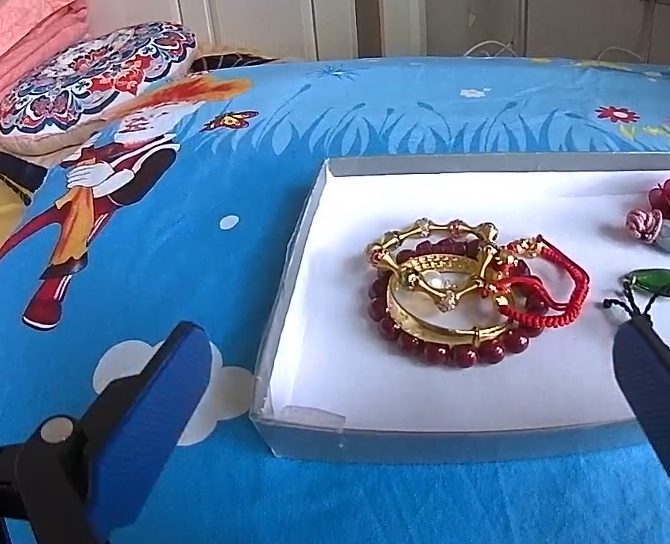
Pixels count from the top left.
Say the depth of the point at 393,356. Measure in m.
About 0.22 m.
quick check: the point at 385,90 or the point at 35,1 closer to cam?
Looks like the point at 385,90.
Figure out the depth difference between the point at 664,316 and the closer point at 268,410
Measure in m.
By about 0.03 m.
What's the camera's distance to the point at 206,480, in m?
That's 0.19 m.
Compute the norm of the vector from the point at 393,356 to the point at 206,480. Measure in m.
My estimate is 0.10 m.
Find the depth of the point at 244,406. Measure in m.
About 0.21 m from the camera.
